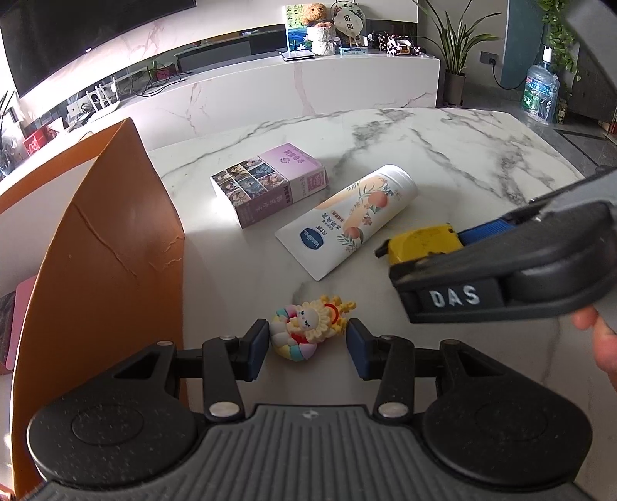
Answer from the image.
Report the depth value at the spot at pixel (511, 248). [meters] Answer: roughly 0.069 meters
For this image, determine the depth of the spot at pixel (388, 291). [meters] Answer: roughly 0.183 meters
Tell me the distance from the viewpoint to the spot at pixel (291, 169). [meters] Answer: roughly 0.239 meters
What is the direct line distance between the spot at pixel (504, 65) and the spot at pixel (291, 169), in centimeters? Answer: roughly 223.4 centimeters
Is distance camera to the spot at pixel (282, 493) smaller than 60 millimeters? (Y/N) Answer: Y
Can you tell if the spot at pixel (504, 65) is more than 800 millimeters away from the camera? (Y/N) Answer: Y
